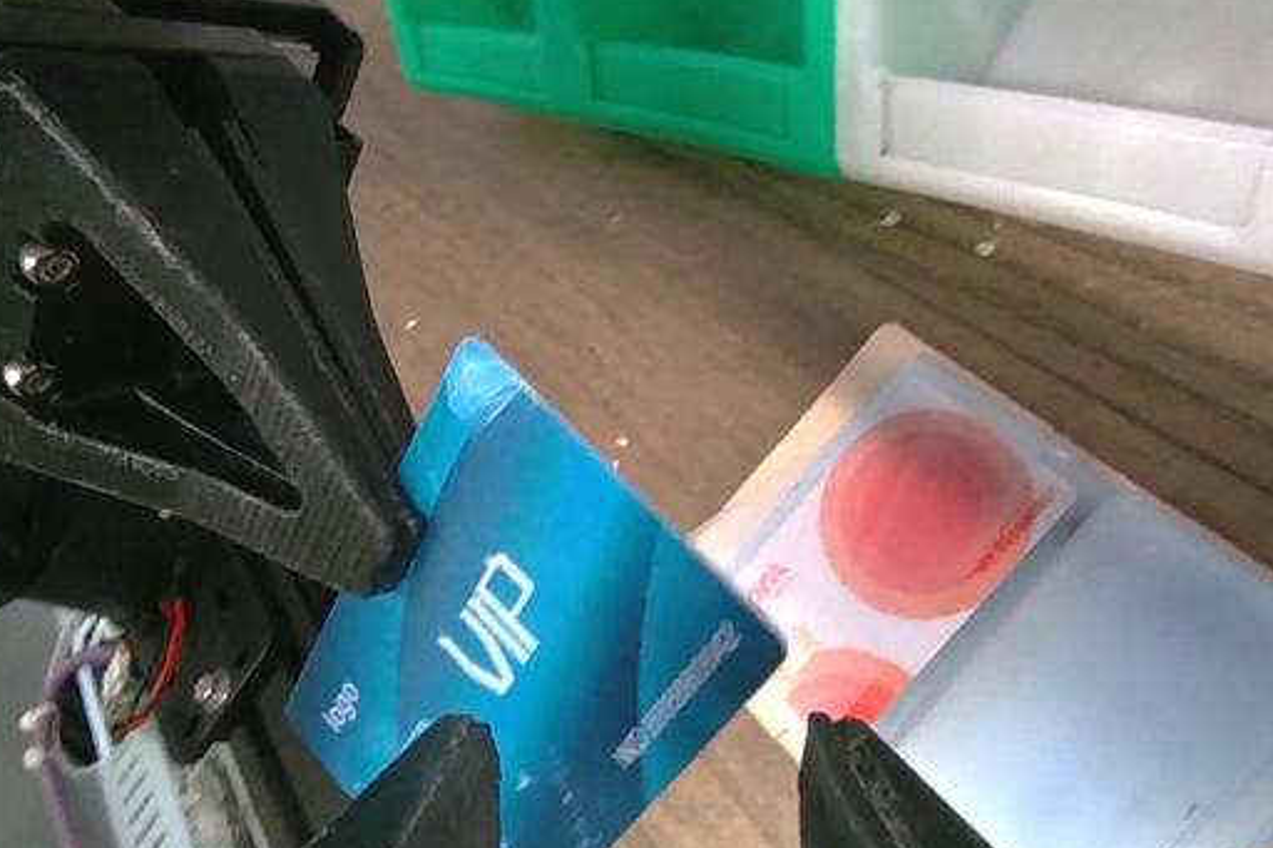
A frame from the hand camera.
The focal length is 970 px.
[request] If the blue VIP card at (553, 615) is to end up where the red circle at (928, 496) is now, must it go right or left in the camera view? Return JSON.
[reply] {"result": "right"}
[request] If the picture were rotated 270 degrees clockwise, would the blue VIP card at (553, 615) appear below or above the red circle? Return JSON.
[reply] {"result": "below"}
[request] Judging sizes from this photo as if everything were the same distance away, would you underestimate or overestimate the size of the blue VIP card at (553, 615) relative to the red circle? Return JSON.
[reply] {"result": "overestimate"}
